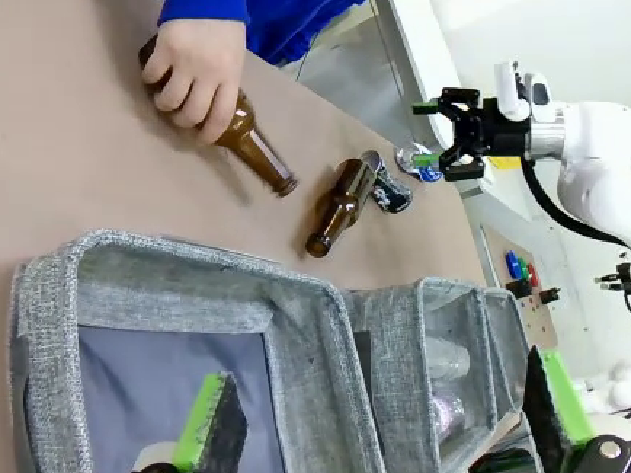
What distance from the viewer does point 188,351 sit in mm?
394

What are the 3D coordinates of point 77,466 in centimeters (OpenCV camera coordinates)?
(-11.0, 10.3, 20.7)

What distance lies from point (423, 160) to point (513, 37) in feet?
5.46

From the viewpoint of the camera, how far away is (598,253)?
135.33 inches

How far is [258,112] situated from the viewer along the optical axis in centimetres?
59.8

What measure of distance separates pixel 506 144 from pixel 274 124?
31.9 centimetres

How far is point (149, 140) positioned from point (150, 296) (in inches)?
5.51

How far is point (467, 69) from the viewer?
2.47m

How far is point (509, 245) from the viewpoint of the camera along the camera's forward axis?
99.25 inches

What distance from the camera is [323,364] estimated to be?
0.47 meters

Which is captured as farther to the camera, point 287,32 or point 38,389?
point 287,32

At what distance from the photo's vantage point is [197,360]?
1.308ft

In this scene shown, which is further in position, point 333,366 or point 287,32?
point 287,32

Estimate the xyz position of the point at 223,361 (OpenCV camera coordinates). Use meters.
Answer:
(-0.077, 0.103, 0.422)

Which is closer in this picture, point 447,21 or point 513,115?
point 513,115

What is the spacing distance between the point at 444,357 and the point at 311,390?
0.968 feet

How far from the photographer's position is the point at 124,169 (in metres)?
0.40

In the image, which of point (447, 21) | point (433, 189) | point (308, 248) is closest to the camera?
point (308, 248)

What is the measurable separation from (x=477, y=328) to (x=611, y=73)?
106.38 inches

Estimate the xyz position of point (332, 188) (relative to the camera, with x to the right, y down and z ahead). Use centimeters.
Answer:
(2.2, -6.3, 69.2)

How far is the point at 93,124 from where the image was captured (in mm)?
386

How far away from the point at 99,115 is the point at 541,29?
2.37 m

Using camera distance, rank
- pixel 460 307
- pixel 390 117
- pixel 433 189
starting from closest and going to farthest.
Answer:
pixel 460 307
pixel 433 189
pixel 390 117
